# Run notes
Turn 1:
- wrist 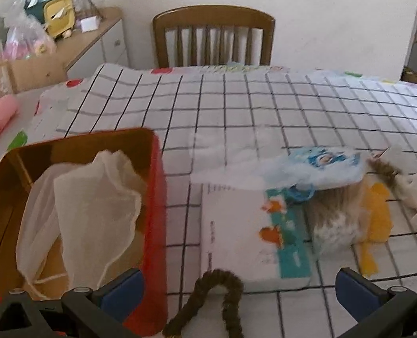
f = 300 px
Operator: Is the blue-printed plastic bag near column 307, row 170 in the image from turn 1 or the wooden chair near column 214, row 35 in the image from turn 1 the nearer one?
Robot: blue-printed plastic bag
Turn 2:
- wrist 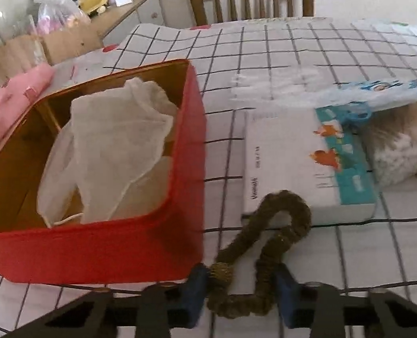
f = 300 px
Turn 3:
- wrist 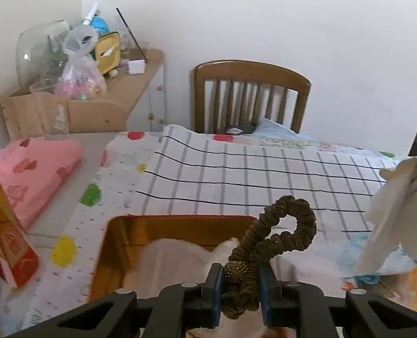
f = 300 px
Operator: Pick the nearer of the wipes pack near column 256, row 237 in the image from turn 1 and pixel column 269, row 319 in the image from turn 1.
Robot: pixel column 269, row 319 in the image from turn 1
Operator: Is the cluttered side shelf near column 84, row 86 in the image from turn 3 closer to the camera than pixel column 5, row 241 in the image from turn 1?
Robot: No.
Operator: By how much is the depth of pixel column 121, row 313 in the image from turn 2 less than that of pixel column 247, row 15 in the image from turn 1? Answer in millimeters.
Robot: 869
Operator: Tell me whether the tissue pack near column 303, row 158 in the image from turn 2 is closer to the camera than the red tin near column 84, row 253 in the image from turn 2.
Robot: No.
